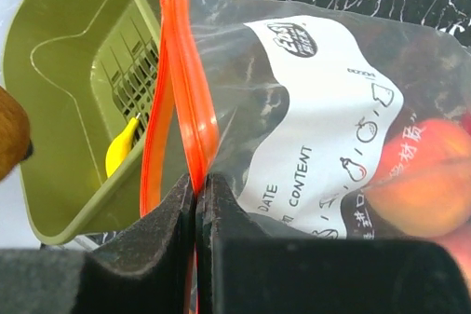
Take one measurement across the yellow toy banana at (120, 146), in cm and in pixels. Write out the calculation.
Physical span ≈ 7.9 cm
Edge pixels: (105, 167), (139, 122)
Apparent span = √((139 - 105)² + (167 - 122)²) = 56 px
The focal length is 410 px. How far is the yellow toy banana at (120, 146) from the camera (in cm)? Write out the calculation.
Depth = focal length · physical span / apparent span = 410 · 7.9 / 56 = 57.8 cm
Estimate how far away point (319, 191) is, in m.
0.167
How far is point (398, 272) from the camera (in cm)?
3.3
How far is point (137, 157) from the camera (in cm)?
35.0
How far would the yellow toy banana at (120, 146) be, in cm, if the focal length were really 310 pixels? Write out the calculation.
Depth = focal length · physical span / apparent span = 310 · 7.9 / 56 = 43.7 cm
